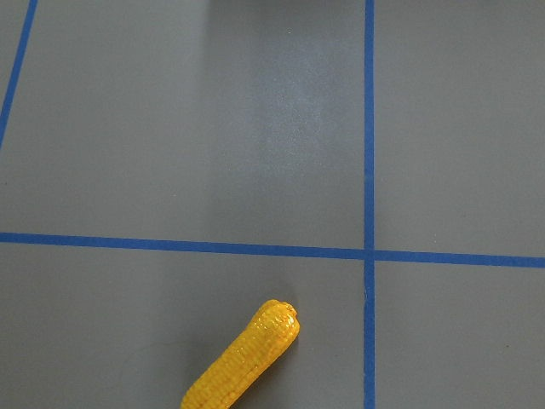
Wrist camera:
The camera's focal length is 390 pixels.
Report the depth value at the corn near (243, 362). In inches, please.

Around 12.8 inches.

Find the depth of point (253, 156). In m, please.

Approximately 0.410 metres.

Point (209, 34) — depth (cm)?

The camera is 44.7 centimetres from point (209, 34).

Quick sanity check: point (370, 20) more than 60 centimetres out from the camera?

no

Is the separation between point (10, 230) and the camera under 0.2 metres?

no

